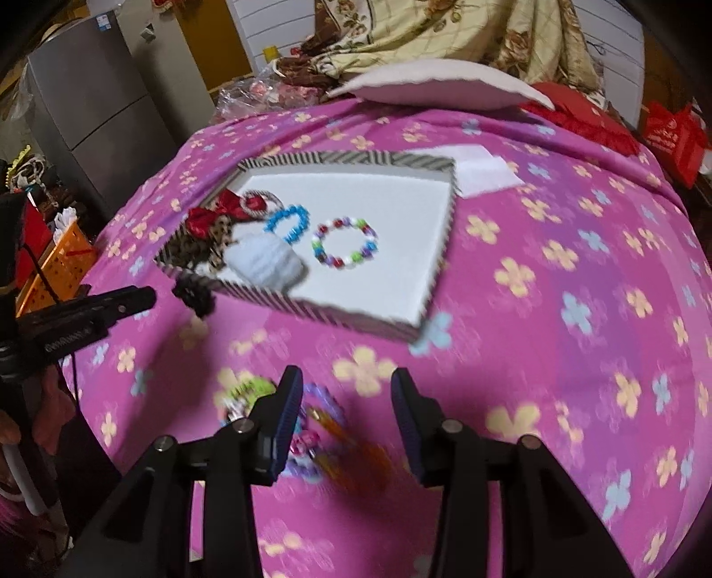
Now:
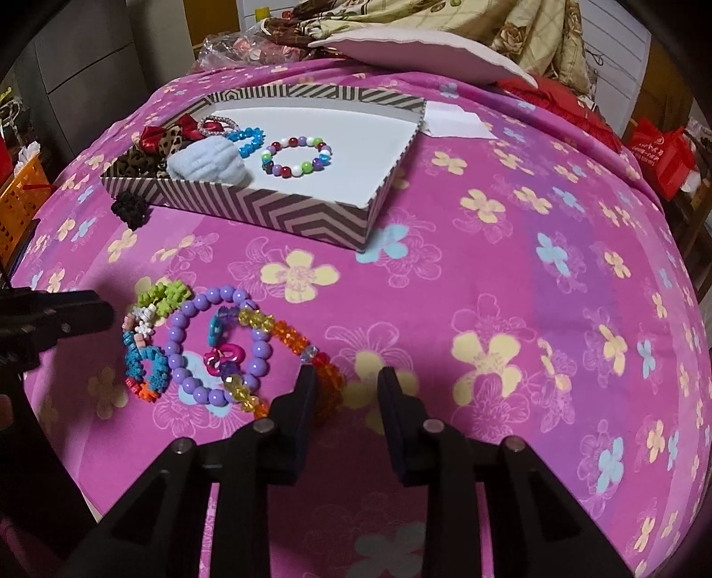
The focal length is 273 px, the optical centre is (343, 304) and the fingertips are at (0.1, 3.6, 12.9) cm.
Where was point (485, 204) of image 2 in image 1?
[517, 274]
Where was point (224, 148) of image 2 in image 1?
[279, 249]
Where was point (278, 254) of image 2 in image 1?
[345, 350]
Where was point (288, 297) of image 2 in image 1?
[359, 390]
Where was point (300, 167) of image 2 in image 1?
[351, 258]
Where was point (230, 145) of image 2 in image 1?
[284, 243]
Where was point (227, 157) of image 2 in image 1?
[283, 257]
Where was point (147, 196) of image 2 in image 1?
[209, 286]
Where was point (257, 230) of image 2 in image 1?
[324, 328]
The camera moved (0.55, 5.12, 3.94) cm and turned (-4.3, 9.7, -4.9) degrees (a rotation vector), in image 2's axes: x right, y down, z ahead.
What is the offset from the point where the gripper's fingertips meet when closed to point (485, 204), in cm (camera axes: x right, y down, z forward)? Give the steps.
In image 1: (517, 274)
Lens distortion: too large to triangulate
Depth by eye ~ 19.4 cm
Right of the camera ~ 11.8 cm
Down from the camera ~ -8.3 cm
From the fingertips = (right, down, depth) - fingertips = (11.8, -8.3, 19.4) - (0.1, 3.6, 12.9) = (11.7, -11.9, 6.5) cm
Between the fingers? no
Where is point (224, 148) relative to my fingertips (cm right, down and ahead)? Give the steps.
In image 1: (279, 249)
Lens distortion: too large to triangulate
Depth by eye ~ 17.2 cm
Right of the camera ~ -9.2 cm
Down from the camera ~ -12.1 cm
From the fingertips = (right, down, depth) - fingertips = (-9.2, -12.1, 17.2) - (0.1, 3.6, 12.9) = (-9.3, -15.7, 4.3) cm
Between the fingers? no
